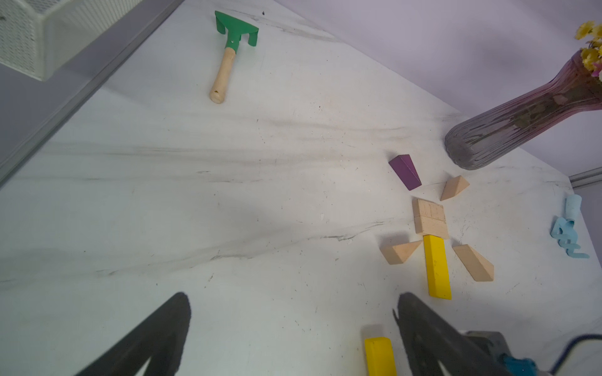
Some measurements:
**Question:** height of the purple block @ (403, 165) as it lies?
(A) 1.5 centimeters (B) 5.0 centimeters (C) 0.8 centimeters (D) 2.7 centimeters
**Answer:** (D) 2.7 centimeters

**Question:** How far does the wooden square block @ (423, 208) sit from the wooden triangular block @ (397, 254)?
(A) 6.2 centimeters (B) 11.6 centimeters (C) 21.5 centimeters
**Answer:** (B) 11.6 centimeters

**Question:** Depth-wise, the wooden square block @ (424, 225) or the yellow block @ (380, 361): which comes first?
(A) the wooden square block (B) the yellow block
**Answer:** (B) the yellow block

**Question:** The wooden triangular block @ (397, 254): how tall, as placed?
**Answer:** 2.7 centimeters.

